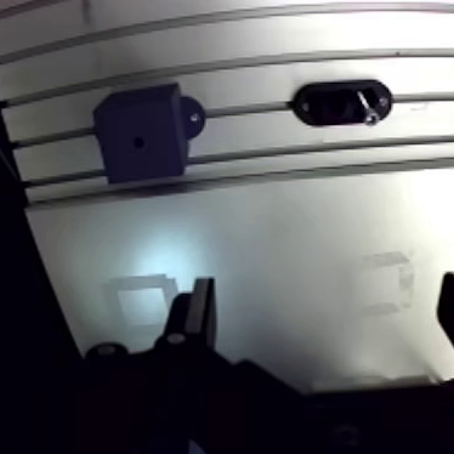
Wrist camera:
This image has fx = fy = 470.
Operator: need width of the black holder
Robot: About 4.6 cm across.
